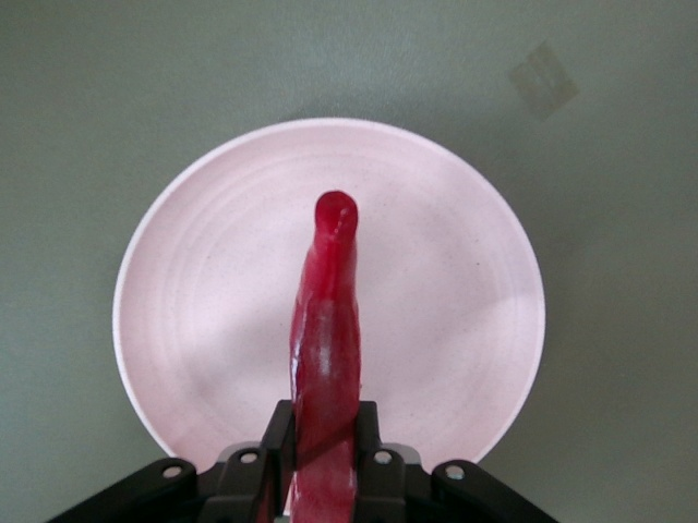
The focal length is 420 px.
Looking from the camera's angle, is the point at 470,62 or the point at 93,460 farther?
the point at 93,460

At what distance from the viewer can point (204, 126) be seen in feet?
0.64

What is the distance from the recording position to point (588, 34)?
194mm

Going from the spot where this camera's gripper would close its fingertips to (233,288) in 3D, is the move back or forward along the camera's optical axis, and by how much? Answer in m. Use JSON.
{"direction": "forward", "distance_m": 0.043}

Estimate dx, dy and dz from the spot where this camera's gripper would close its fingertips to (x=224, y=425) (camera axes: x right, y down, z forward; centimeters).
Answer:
(-5.7, 2.1, 5.6)

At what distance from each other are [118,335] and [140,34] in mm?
134

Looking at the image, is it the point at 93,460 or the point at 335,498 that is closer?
the point at 335,498

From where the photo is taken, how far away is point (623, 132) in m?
0.20

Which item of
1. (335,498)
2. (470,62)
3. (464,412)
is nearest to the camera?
(335,498)

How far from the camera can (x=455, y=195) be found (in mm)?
194

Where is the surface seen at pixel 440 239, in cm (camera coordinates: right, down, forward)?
(4.3, -1.3, 20.6)

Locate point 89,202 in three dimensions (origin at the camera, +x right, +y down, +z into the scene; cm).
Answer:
(-12.5, -3.1, 20.0)

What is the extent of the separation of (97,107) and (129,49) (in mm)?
30

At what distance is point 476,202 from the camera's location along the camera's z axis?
192mm

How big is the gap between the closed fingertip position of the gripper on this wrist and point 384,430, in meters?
0.08

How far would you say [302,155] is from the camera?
0.19 meters

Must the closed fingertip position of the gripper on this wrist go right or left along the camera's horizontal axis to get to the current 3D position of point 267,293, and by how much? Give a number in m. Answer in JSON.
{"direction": "left", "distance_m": 0.032}

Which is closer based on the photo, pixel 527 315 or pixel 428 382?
pixel 527 315

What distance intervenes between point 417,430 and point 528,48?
0.658 feet

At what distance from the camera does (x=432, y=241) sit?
0.679ft

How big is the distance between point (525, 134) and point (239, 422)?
0.21m

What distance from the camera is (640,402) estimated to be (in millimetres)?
244

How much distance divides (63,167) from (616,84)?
264 millimetres

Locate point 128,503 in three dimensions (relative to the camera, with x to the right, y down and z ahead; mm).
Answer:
(-52, 55, 96)

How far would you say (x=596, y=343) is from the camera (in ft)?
0.76

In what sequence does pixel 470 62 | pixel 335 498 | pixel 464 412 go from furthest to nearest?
pixel 464 412
pixel 470 62
pixel 335 498

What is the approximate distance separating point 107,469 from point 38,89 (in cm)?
19.9
